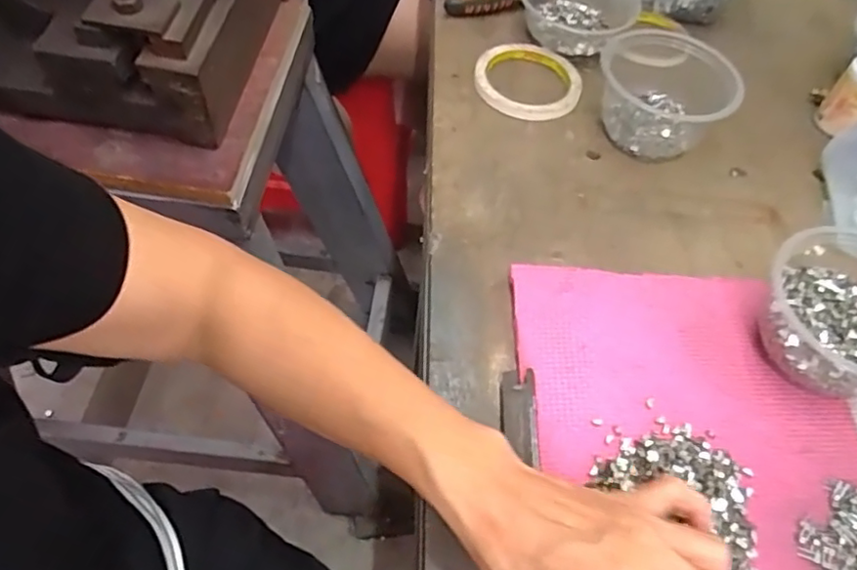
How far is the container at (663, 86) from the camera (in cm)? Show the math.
Edges: (601, 93), (744, 93)
Real span ~ 12.6 cm
Span in the image = 744 - 601 = 143 px
Focal length ~ 610 px
Distance from the camera = focal length * real span / span in the image = 610 * 12.6 / 143 = 53.7 cm
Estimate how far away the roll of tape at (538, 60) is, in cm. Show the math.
Edges: (474, 84), (582, 84)
Real span ~ 10.0 cm
Span in the image = 582 - 474 = 108 px
Distance from the camera = focal length * real span / span in the image = 610 * 10.0 / 108 = 56.5 cm
